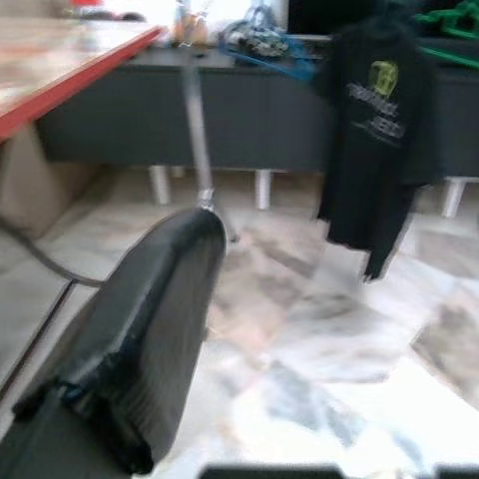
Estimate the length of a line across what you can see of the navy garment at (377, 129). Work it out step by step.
True size ≈ 58.1 cm
Opposite edges: (374, 19), (382, 269)
Size in the image = √((382 - 374)² + (269 - 19)²) = 250 px
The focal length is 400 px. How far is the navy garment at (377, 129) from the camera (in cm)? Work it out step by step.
Distance = focal length · true size / size in the image = 400 · 58.1 / 250 = 93.0 cm
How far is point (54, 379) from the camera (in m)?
0.06
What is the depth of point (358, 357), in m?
1.02
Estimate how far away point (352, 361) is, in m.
1.01
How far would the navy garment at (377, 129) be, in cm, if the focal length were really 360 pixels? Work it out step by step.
Distance = focal length · true size / size in the image = 360 · 58.1 / 250 = 83.7 cm
